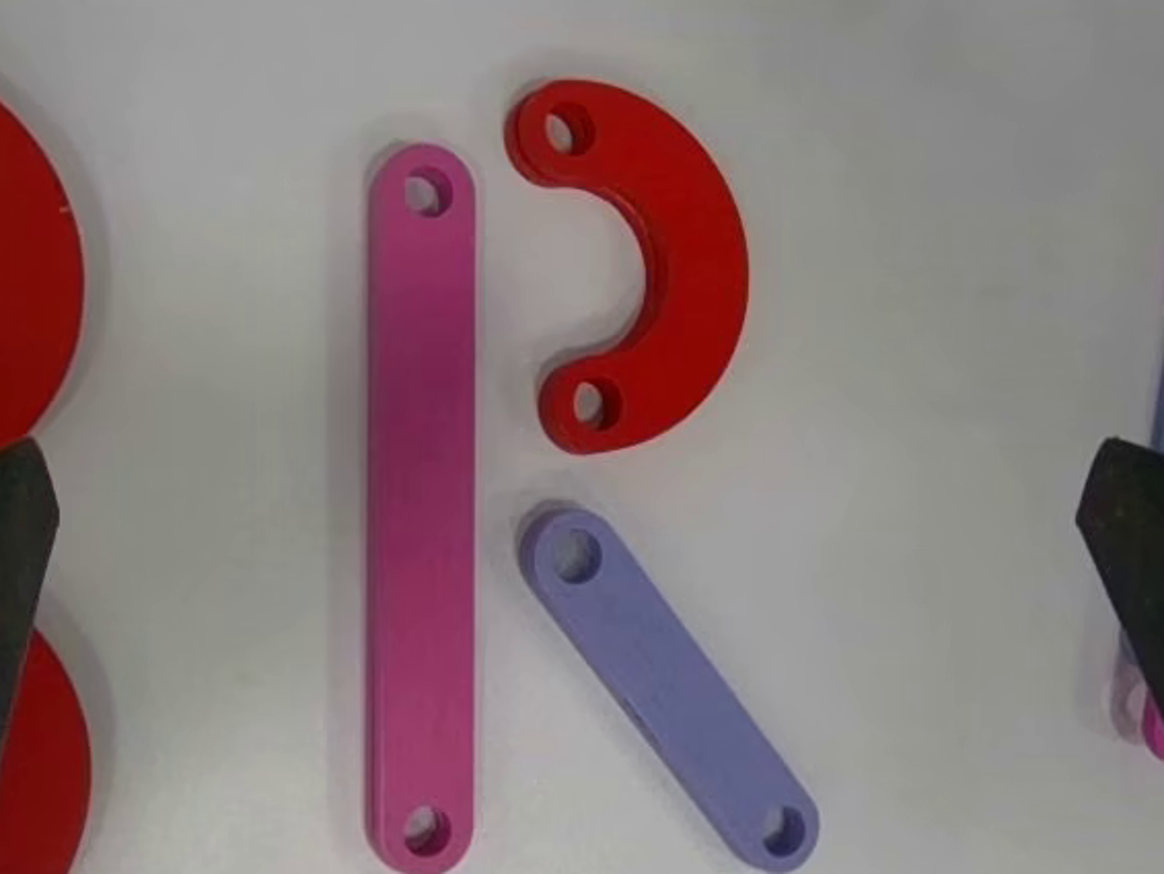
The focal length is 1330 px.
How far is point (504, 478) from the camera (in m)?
0.25
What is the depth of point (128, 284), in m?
0.22
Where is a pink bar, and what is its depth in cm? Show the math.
Position in the image: (418, 192)
Opposite edges: (369, 510), (474, 511)
Apparent span = √((474 - 369)² + (511 - 510)²) = 105 px
Physical span ≈ 1.9 cm
Distance from the camera = focal length · physical span / apparent span = 1330 · 1.9 / 105 = 24.1 cm
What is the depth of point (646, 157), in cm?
25.0
